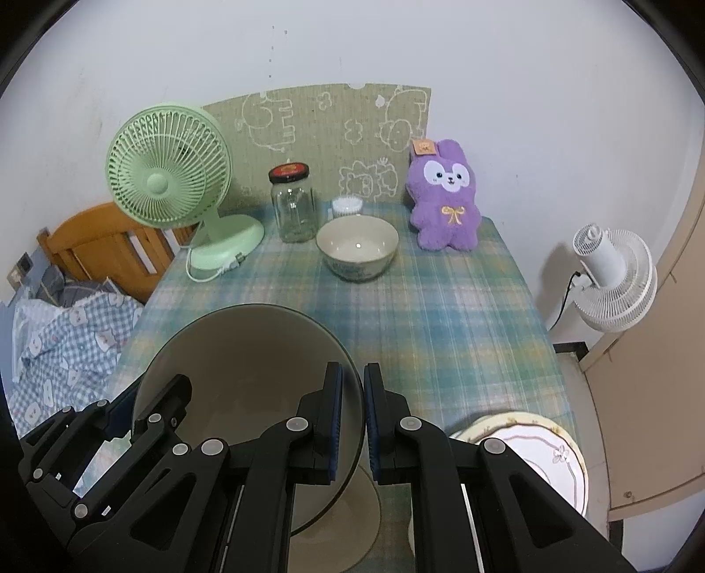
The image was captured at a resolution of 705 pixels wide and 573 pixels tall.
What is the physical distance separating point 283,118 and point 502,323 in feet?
1.783

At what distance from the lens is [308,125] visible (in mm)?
453

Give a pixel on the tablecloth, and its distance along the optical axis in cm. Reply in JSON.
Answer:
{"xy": [458, 308], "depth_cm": 39.2}

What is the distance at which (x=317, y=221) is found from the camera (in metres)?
0.503

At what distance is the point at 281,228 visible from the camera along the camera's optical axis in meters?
0.479

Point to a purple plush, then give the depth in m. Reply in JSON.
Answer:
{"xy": [445, 198], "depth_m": 0.433}

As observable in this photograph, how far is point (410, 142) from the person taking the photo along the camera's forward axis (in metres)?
0.471

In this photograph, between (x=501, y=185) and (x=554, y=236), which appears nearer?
(x=501, y=185)

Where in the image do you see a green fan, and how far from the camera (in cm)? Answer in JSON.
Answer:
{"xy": [169, 176], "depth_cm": 28.4}

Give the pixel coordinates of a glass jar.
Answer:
(294, 206)

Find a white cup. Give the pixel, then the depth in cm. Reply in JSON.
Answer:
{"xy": [347, 206], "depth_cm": 45.8}

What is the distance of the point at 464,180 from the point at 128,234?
0.929 metres

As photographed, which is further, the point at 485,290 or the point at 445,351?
the point at 485,290

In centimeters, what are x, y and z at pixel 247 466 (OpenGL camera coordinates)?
(-2.9, -4.6, -6.2)

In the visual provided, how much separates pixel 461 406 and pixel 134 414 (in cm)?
32.1

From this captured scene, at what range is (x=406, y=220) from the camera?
1.792 feet

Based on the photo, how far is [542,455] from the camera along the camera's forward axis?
20.3 cm

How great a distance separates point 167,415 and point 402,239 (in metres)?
0.480

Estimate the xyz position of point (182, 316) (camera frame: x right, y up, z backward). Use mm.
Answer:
(-284, -24, -395)

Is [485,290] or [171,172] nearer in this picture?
[171,172]

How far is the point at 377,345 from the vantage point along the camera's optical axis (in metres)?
0.356

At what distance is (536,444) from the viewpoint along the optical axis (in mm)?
208

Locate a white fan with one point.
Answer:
(617, 282)
